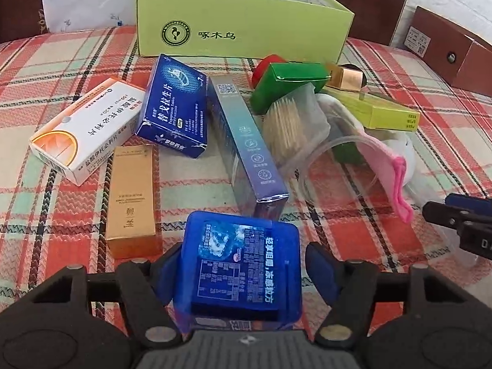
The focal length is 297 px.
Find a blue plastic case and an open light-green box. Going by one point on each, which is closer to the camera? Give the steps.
Blue plastic case: at (241, 268), depth: about 12.0 cm
Open light-green box: at (243, 17), depth: about 32.4 cm
Compare the depths: 12.0 < 32.4
Answer: blue plastic case
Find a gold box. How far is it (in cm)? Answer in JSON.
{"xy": [131, 200], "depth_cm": 17.8}
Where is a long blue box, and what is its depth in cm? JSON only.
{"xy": [246, 145], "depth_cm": 20.5}
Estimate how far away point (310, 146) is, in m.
0.204
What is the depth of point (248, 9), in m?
0.316
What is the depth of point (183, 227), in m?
0.197
